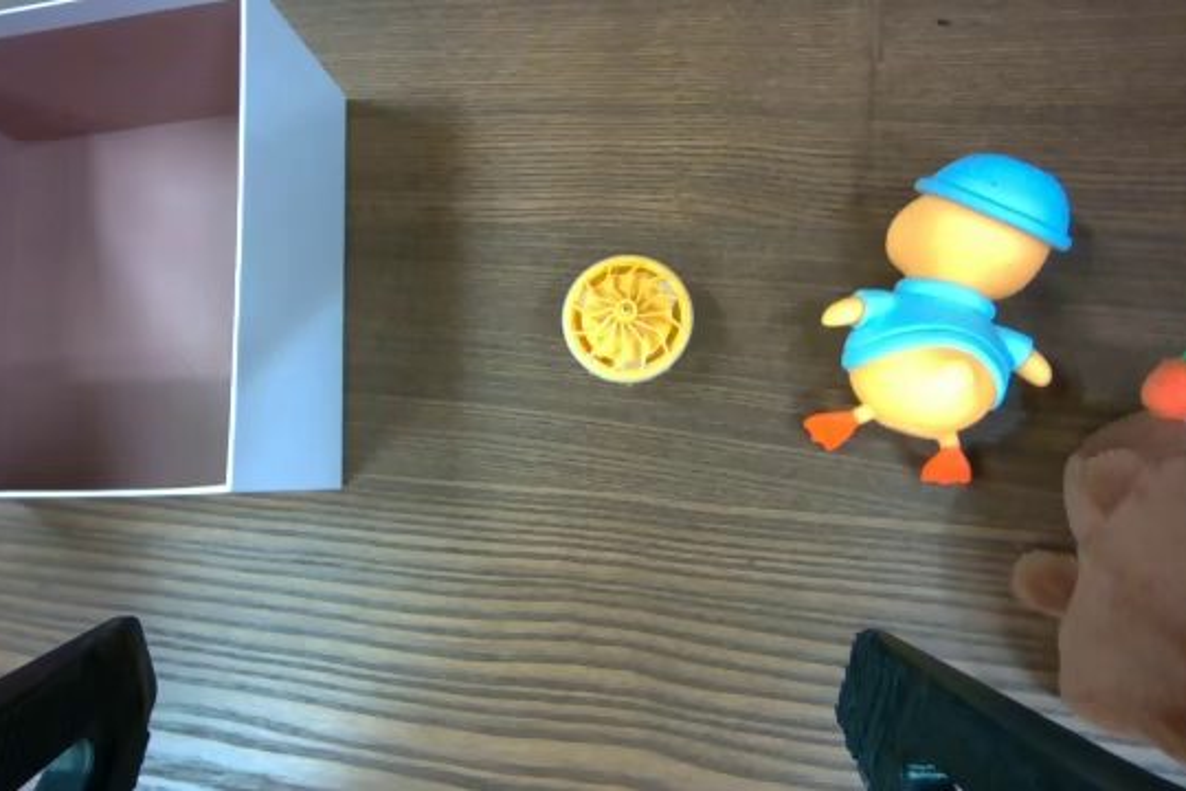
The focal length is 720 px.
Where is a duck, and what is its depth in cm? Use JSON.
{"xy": [934, 359], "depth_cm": 24.1}
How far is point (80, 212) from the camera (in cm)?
36.6
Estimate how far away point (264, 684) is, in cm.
32.0
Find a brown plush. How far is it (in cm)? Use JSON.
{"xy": [1134, 592], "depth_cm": 22.3}
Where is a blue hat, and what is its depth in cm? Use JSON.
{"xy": [996, 185], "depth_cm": 24.2}
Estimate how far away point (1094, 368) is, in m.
0.27
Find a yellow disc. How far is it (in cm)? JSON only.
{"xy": [627, 317], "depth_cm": 28.4}
